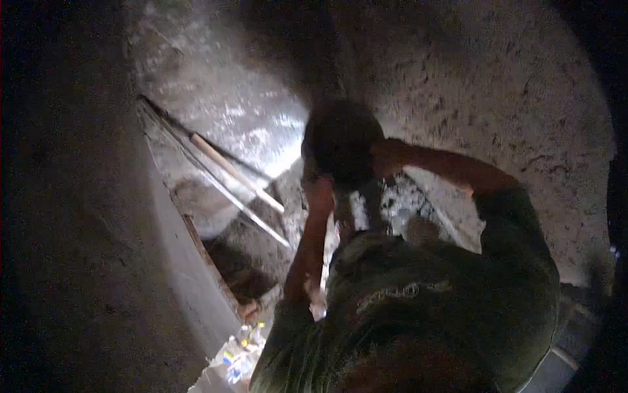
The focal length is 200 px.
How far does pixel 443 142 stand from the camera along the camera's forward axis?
638mm

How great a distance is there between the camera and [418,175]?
1.179 m

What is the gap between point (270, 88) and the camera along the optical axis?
2.770 feet

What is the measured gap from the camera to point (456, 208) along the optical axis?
37.58 inches

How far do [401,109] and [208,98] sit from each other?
2.663 ft

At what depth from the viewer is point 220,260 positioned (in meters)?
1.800

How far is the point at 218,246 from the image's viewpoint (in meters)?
1.799

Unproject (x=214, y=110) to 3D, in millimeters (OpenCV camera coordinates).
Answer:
(-439, -413, 737)

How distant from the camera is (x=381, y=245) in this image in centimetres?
52.0

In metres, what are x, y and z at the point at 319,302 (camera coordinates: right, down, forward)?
(0.011, 0.227, 0.429)

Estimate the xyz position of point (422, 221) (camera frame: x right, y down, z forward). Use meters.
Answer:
(0.805, 0.124, 1.342)

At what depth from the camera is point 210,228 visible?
152.7cm

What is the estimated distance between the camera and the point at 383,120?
3.274 ft

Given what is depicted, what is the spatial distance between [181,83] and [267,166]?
0.934m
